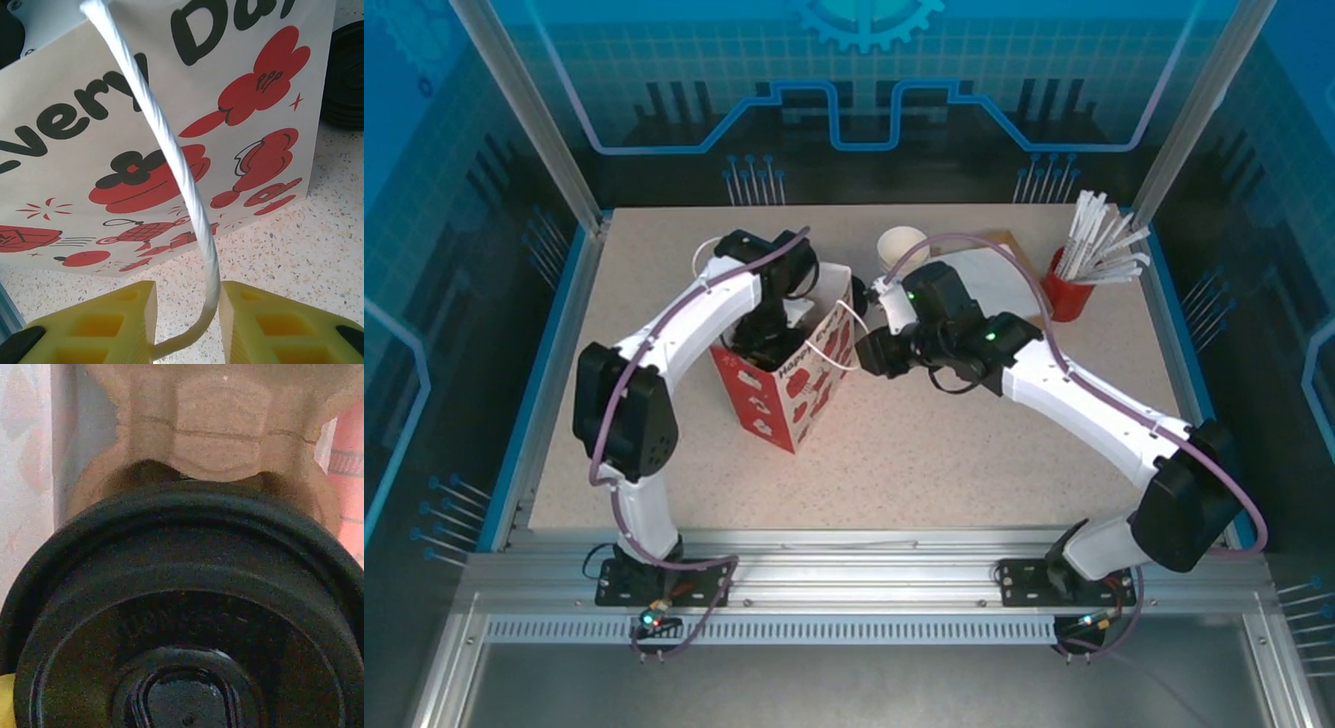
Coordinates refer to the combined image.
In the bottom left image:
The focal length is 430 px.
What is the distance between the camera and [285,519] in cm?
8.6

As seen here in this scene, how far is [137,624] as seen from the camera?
79mm

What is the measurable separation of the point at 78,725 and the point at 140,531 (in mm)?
40

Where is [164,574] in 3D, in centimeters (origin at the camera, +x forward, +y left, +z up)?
(7.3, 0.3, -0.5)

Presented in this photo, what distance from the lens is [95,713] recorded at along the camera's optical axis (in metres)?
0.084

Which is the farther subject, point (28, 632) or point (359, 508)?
point (359, 508)

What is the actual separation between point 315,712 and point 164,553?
0.041 meters

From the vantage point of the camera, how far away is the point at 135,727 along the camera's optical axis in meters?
0.084

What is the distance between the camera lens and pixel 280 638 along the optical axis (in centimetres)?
7.8

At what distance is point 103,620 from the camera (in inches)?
3.10

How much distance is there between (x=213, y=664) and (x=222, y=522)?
0.028m

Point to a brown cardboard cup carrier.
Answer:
(217, 403)

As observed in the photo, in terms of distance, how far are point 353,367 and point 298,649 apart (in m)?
0.105

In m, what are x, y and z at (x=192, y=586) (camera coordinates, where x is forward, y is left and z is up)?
(0.073, -0.002, -0.007)

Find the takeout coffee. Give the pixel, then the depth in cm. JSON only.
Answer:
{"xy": [191, 655], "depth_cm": 7.8}

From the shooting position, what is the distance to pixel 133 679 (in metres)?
0.081

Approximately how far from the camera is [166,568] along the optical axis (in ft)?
0.241

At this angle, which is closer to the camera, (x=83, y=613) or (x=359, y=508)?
(x=83, y=613)
